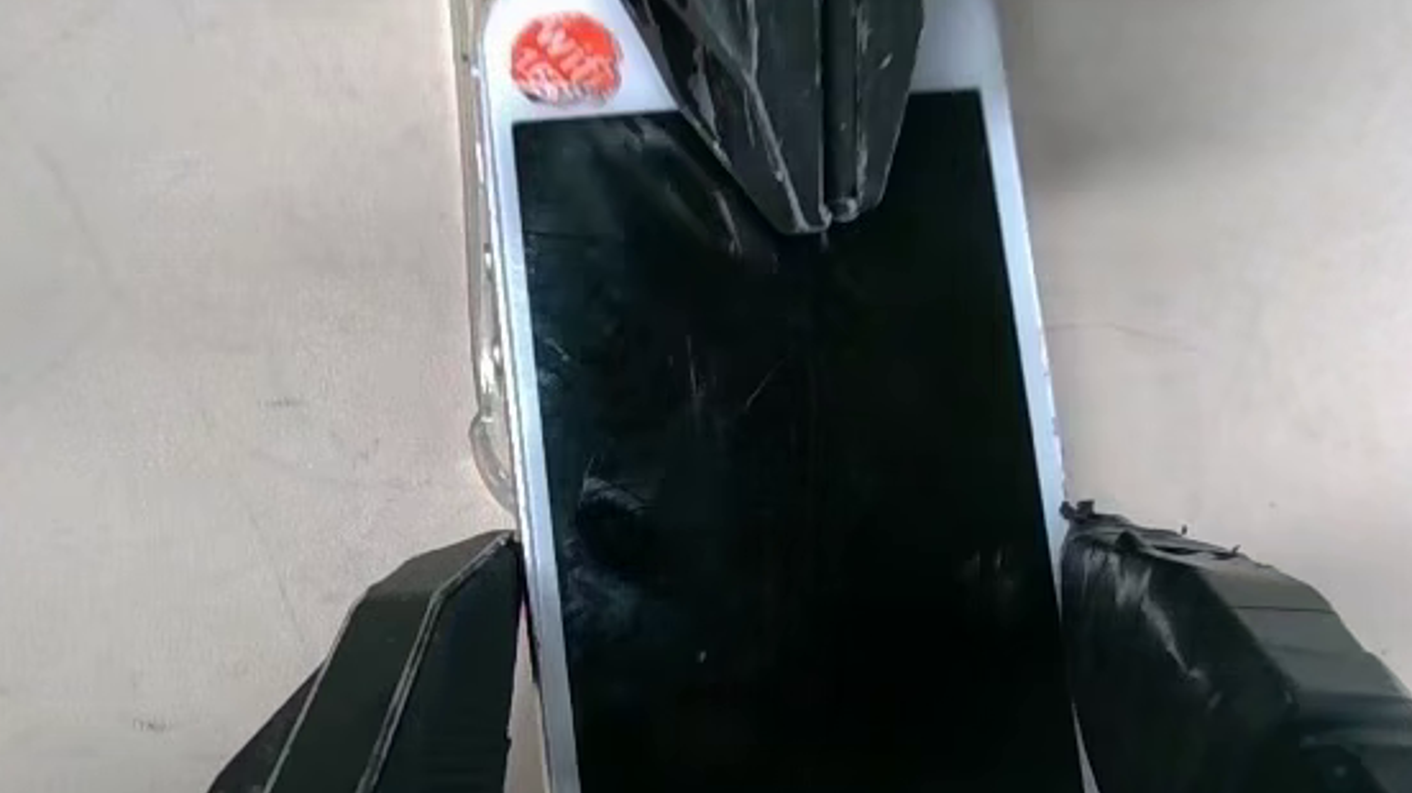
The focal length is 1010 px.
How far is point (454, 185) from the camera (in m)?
0.116
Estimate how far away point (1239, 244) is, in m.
0.126
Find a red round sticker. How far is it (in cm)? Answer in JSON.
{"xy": [566, 54], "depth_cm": 10.0}
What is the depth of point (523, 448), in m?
0.100
